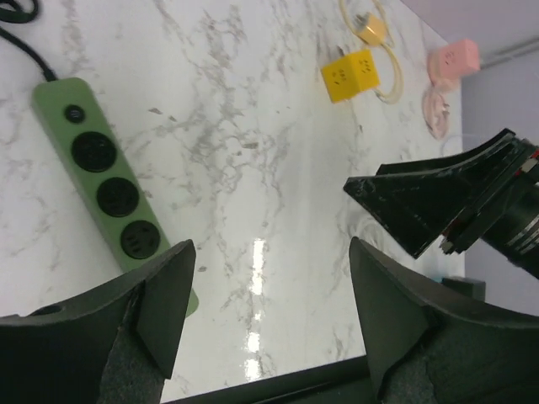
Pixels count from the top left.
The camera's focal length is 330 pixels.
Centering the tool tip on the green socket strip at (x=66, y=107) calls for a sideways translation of 17.7 cm to the left.
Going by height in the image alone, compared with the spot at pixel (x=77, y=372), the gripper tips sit higher.
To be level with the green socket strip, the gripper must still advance 16.2 cm.
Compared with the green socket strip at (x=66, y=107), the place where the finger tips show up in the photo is lower.
